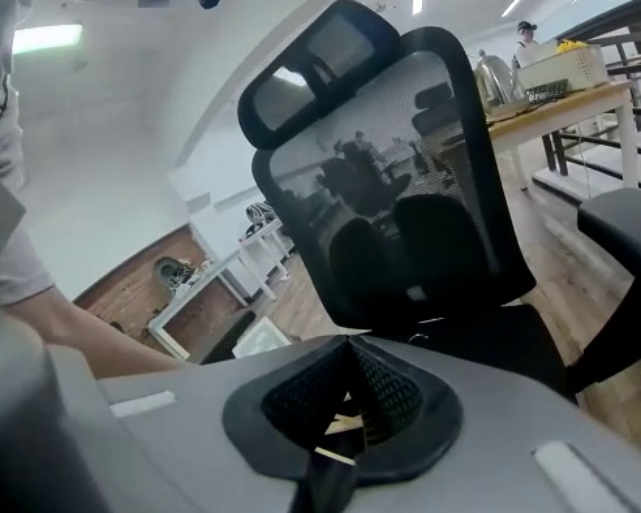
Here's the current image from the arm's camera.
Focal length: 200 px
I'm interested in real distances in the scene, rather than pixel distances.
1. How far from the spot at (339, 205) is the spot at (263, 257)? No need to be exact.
Approximately 3.1 m
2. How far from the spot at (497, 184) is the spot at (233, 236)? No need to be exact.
Approximately 3.1 m
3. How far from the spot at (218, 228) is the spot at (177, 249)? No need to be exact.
Approximately 0.6 m
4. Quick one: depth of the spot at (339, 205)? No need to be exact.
Approximately 0.4 m
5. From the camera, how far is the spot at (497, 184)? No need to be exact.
Approximately 0.2 m
